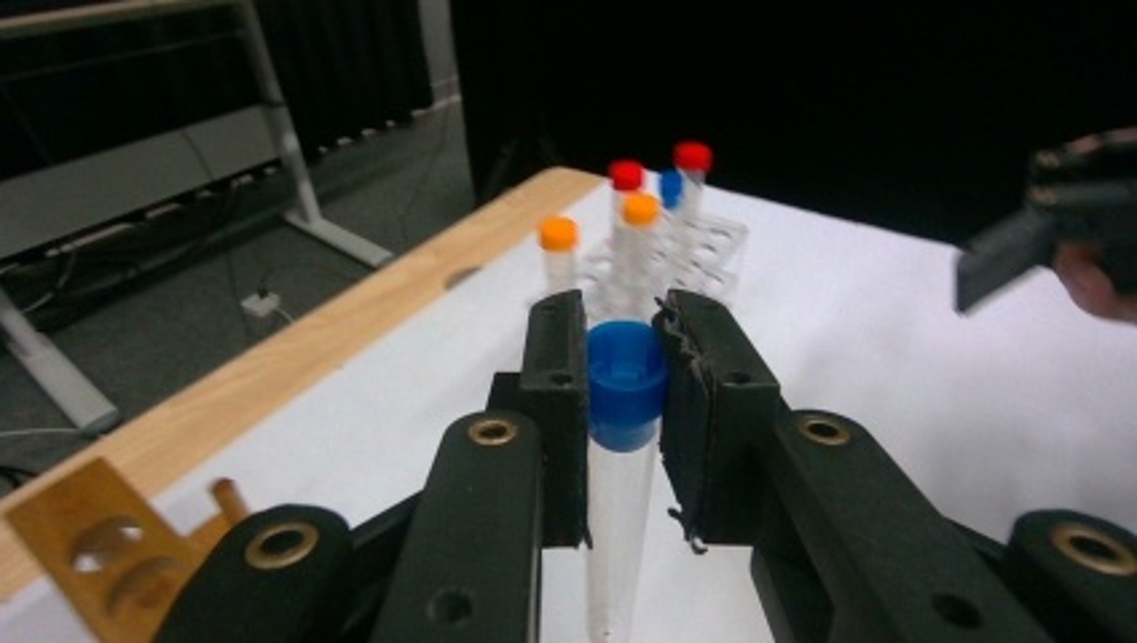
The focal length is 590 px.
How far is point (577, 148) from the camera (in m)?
1.514
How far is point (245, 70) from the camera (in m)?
1.858
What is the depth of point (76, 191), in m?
1.328
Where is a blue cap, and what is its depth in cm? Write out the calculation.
Position in the image: (626, 354)
Edge pixels: (627, 322), (627, 451)
Apparent span = 451 − 322 = 129 px
Actual span ≈ 2.1 cm
Distance = focal length × actual span ÷ apparent span = 590 × 2.1 ÷ 129 = 9.6 cm
